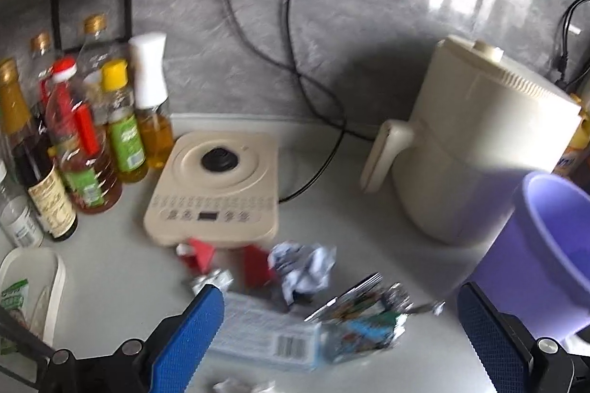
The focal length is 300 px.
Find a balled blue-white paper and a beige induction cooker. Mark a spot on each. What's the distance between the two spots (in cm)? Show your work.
Balled blue-white paper: pixel (303, 271), depth ≈ 27.3 cm
Beige induction cooker: pixel (217, 184), depth ≈ 36.9 cm
Gap in the image plane ≈ 15.7 cm
Depth gap = 36.9 − 27.3 = 9.6 cm
Total distance = √(gap in the image plane² + depth gap²) = √(15.7² + 9.6²) = 18.4 cm
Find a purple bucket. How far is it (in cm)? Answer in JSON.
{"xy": [520, 279], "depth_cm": 24.1}
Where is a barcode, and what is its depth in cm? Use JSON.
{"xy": [292, 349], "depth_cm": 24.4}
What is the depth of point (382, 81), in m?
0.457
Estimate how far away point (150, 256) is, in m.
0.297
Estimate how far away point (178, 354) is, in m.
0.071
